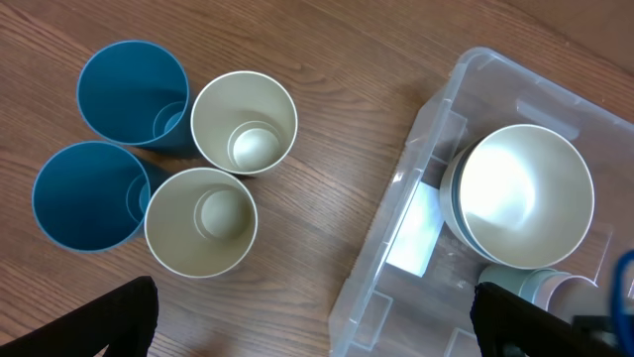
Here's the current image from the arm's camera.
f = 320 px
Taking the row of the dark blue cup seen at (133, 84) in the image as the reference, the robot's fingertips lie below it.
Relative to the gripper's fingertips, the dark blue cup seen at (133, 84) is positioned 188 mm left, 16 mm up and 263 mm forward.
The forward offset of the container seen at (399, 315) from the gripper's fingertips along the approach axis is 244 mm.
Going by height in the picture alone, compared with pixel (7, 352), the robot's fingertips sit higher.
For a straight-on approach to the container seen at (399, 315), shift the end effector 113 mm right and 291 mm down.
